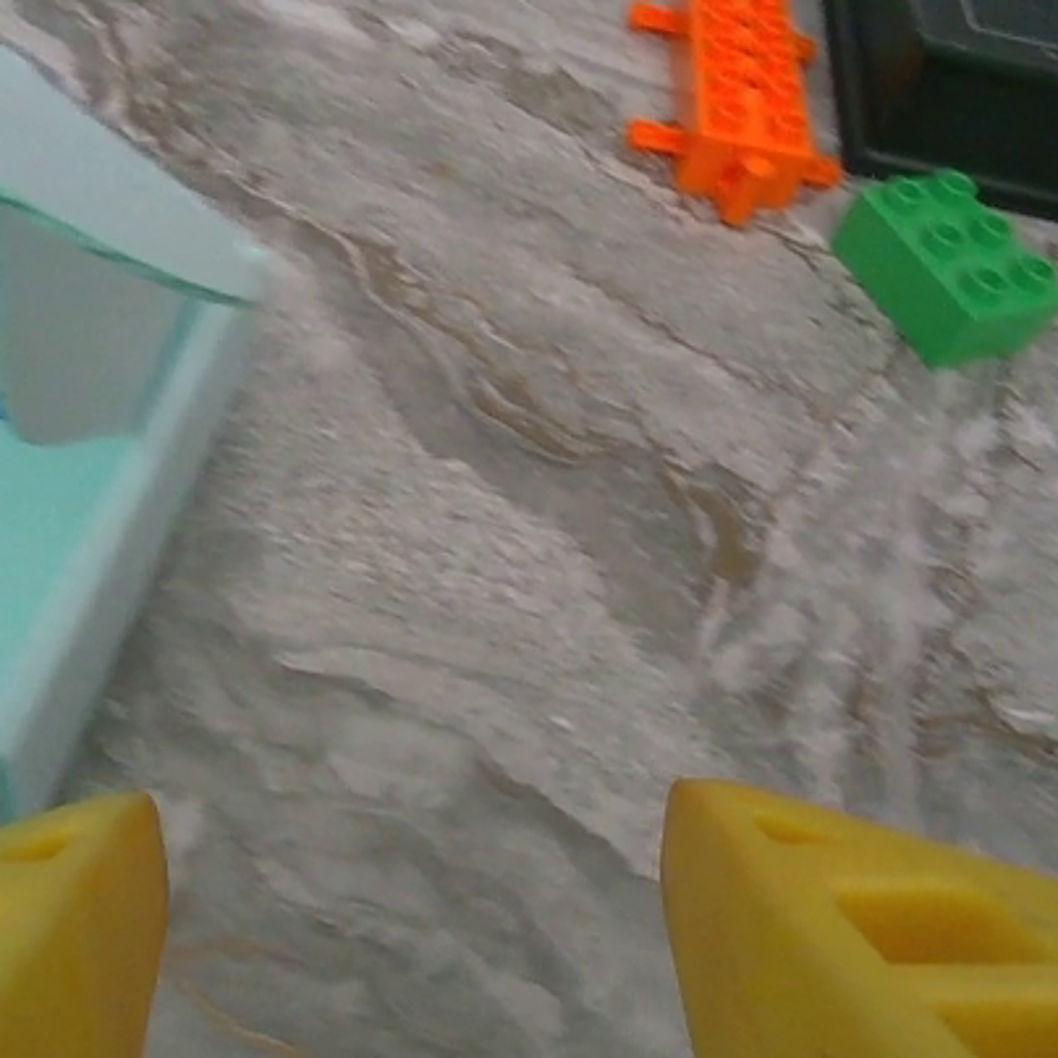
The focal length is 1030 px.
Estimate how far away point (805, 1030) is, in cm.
6.4
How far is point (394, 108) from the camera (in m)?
0.286
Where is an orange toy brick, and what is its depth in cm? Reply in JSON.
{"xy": [747, 155], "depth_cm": 26.9}
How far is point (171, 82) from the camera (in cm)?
28.0
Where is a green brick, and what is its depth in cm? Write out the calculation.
Position in the image: (938, 260)
Edges: (870, 188), (1019, 347)
Span in the image = sqrt((1019 - 870)^2 + (347 - 188)^2) = 218 px
Real span ≈ 5.4 cm
Distance = focal length * real span / span in the image = 1030 * 5.4 / 218 = 25.5 cm
